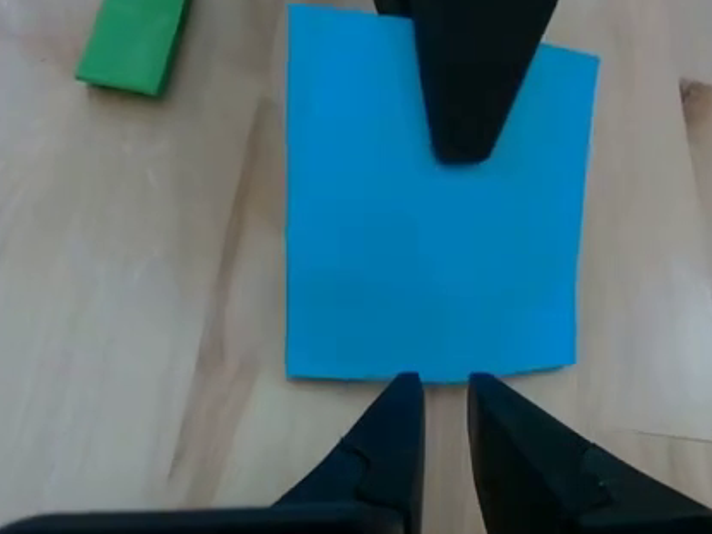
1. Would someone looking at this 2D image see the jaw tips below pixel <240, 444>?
No.
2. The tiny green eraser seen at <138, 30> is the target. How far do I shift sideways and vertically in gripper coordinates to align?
Go 0.078 m to the left and 0.071 m up.
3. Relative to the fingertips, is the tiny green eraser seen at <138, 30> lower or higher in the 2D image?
The tiny green eraser seen at <138, 30> is higher in the 2D image.
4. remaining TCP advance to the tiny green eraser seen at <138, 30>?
Close to 0.062 m.
